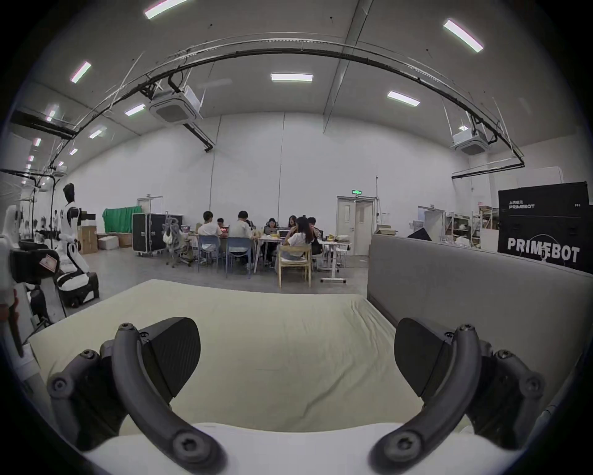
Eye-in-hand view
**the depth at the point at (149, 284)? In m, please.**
1.195 m

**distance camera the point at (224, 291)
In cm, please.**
133.9 cm

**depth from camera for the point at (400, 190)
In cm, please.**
623.3 cm

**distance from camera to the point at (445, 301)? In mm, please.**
501 mm

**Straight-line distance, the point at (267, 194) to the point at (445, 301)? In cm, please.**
607.9 cm

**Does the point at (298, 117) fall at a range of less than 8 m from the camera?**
yes

